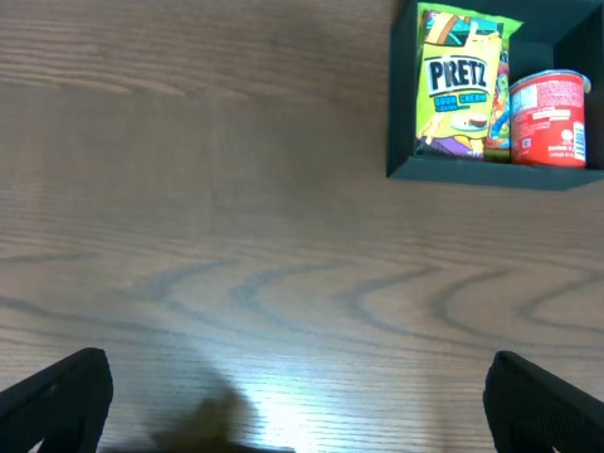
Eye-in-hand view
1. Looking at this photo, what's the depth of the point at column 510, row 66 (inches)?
18.9
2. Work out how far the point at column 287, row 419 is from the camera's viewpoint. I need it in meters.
0.417
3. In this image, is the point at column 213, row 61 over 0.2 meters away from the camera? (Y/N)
Y
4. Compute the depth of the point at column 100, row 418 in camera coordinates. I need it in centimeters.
9.3
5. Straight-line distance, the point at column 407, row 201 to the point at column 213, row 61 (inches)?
10.7
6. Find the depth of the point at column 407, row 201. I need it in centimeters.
45.7
